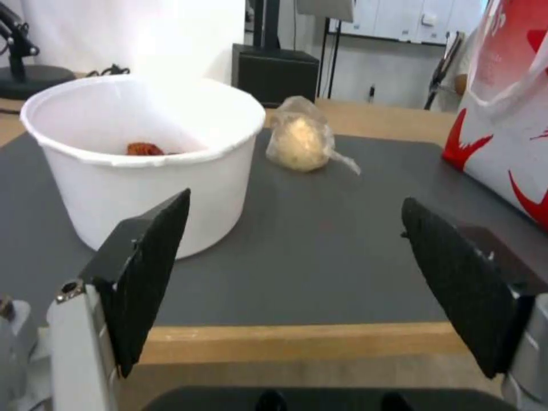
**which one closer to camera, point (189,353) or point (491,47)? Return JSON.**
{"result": "point (189,353)"}

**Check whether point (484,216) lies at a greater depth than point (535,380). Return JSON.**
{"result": true}

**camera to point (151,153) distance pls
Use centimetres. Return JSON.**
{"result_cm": 37.2}

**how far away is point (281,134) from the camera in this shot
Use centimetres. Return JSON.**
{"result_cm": 43.2}

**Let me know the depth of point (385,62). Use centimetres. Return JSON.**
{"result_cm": 307.4}

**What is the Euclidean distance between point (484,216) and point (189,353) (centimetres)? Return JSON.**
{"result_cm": 43.3}

